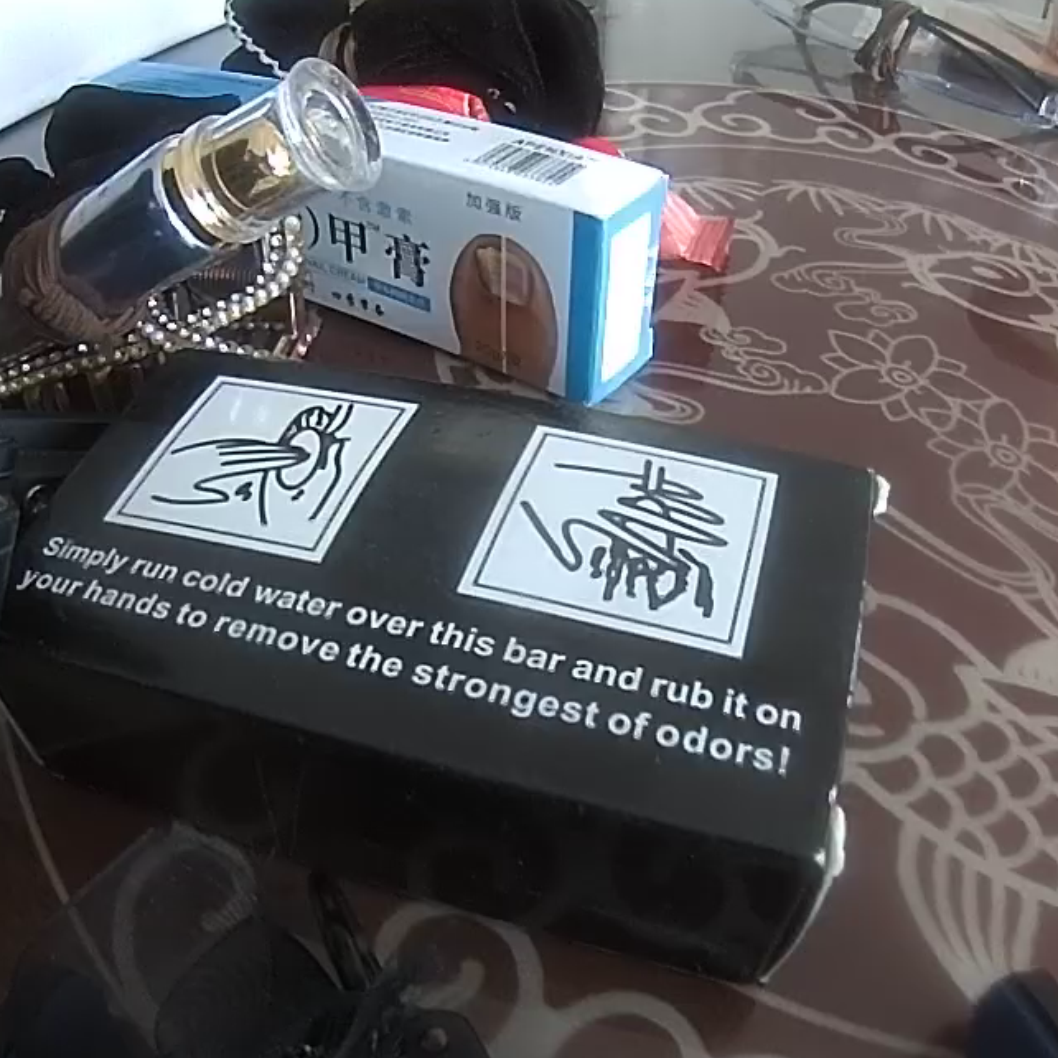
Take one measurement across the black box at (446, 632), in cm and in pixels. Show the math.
True size ≈ 5.9 cm
Opposite edges: (386, 884), (503, 395)
Apparent size = √((503 - 386)² + (884 - 395)²) = 503 px
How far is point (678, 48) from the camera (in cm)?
29.9
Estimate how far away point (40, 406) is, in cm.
13.5
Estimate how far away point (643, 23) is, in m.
0.319
